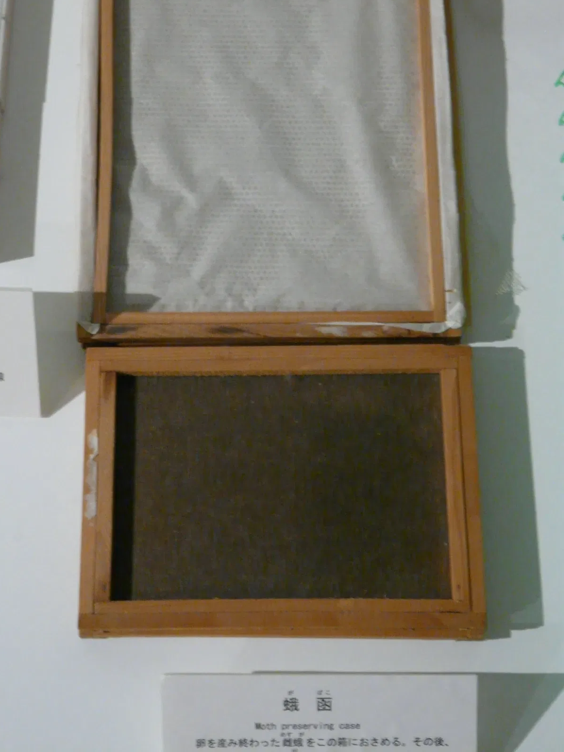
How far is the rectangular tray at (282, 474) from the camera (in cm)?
128.4
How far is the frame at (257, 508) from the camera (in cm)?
128.4
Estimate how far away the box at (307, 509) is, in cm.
128.4
